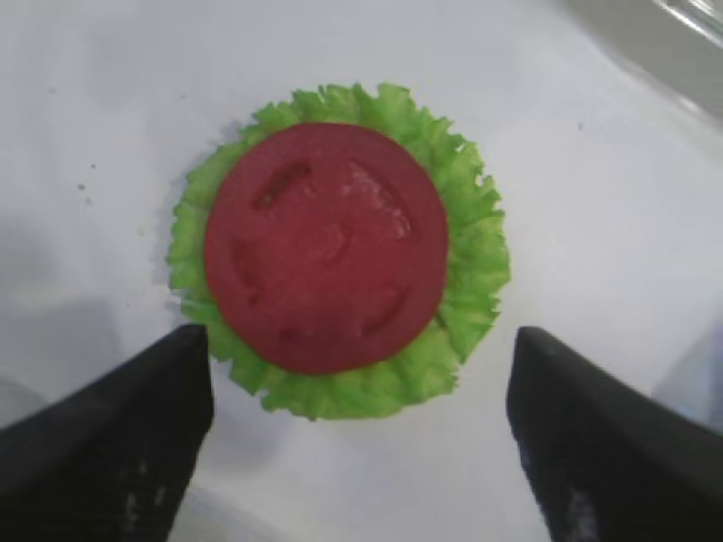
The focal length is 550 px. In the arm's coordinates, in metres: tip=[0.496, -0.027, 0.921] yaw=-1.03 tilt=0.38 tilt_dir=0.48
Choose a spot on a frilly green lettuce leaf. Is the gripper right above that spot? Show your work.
Frilly green lettuce leaf: at (420, 373)
Spot straight below the gripper: (357, 330)
Offset right in the picture ≈ 0.022 m
Offset up in the picture ≈ -0.016 m
Picture right, in the arm's axes = (cos(yaw), sin(yaw)) = (cos(-1.03), sin(-1.03)) = (0.515, -0.857)
Picture up, in the arm's axes = (-sin(yaw), cos(yaw)) = (0.857, 0.515)
Move = offset right · picture right + offset up · picture up = 0.022 · (0.515, -0.857) + (-0.016) · (0.857, 0.515) = (-0.002, -0.027) m
Goal = tip + move = (0.496, -0.027) + (-0.002, -0.027) = (0.494, -0.054) m
Length of the move = √((-0.002)² + (-0.027)²) = 0.027 m
Lined up (within 0.02 m)? 0.027 ≥ 0.02, so no
